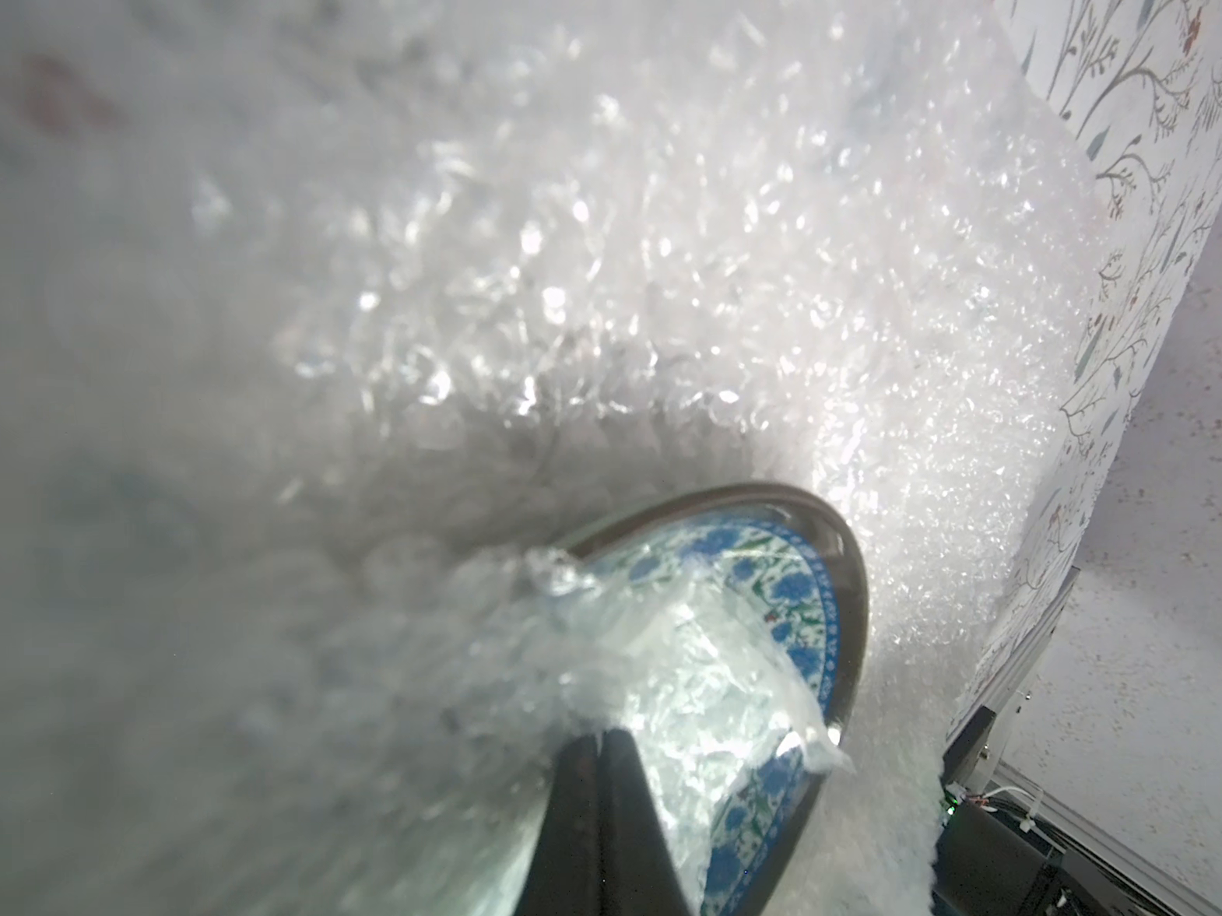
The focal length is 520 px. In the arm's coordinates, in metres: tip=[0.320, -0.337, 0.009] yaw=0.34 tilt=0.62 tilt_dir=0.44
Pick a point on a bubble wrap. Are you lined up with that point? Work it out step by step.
Bubble wrap: pixel (627, 282)
Where the gripper would land if it went straight down: (608, 736)
Gap right in the picture ≈ 0.006 m
Gap up in the picture ≈ 0.076 m
Picture right, in the arm's axes = (cos(yaw), sin(yaw)) = (cos(0.34), sin(0.34)) = (0.943, 0.333)
Picture up, in the arm's axes = (-sin(yaw), cos(yaw)) = (-0.333, 0.943)
Move = gap right * picture right + gap up * picture up = 0.006 * (0.943, 0.333) + 0.076 * (-0.333, 0.943) = (-0.020, 0.074) m
Target = tip + move = (0.320, -0.337) + (-0.020, 0.074) = (0.300, -0.263) m
Distance to move = sqrt((-0.020)^2 + 0.074^2) = 0.077 m
Lined up (within 0.02 m)? 0.077 >= 0.02, so no
